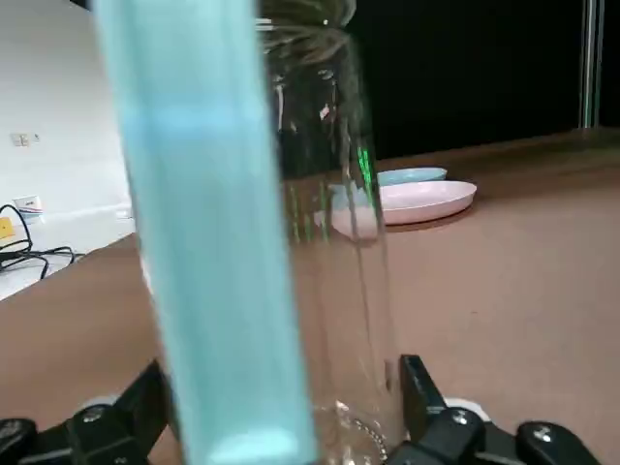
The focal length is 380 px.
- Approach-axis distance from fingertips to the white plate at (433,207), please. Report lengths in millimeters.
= 299
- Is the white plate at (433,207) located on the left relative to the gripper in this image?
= no
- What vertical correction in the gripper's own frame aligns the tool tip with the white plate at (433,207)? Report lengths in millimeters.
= up 49
